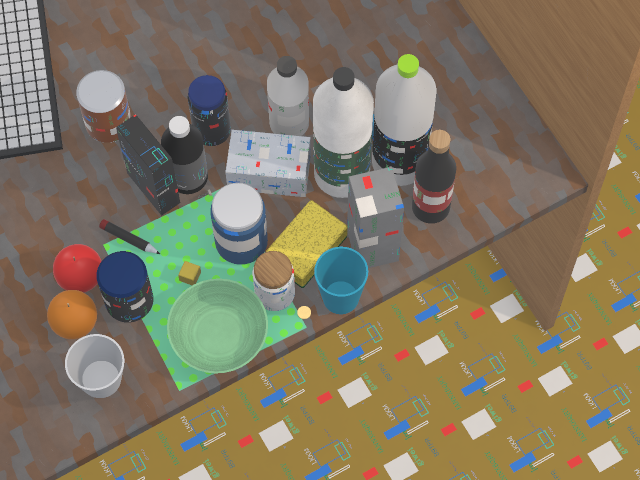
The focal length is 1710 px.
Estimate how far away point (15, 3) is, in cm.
279.1
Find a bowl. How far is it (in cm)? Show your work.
Position in the image: (217, 325)
Edges: (167, 326), (267, 326)
Size in the image = 267 - 167 = 100 px
Physical size: about 14.9 cm
Distance from the camera = focal length * physical size / size in the image = 1710 * 14.9 / 100 = 254.8 cm
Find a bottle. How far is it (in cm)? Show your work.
Position in the image: (341, 131)
Edges: (313, 132), (371, 132)
Size in the image = 371 - 313 = 58 px
Physical size: about 8.5 cm
Distance from the camera = focal length * physical size / size in the image = 1710 * 8.5 / 58 = 250.6 cm
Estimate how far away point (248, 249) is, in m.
2.570
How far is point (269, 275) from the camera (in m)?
2.506
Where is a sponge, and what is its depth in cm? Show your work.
Position in the image: (309, 240)
Edges: (291, 261), (331, 215)
Size in the image = sqrt((331 - 291)^2 + (261 - 215)^2) = 61 px
Physical size: about 9.6 cm
Distance from the camera = focal length * physical size / size in the image = 1710 * 9.6 / 61 = 269.1 cm
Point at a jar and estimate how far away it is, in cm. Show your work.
Position in the image: (239, 223)
Edges: (213, 227), (265, 219)
Size in the image = sqrt((265 - 213)^2 + (227 - 219)^2) = 53 px
Physical size: about 7.7 cm
Distance from the camera = focal length * physical size / size in the image = 1710 * 7.7 / 53 = 248.4 cm
